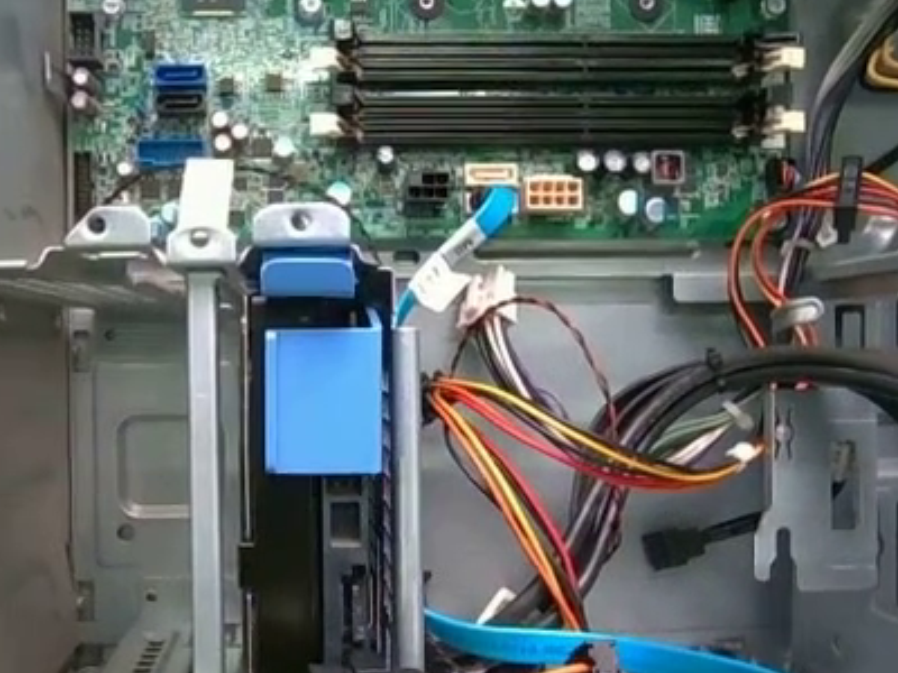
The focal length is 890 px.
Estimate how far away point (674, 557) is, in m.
0.317
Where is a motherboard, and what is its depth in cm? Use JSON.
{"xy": [385, 12], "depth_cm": 30.0}
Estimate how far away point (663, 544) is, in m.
0.318
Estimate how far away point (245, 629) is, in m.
0.166
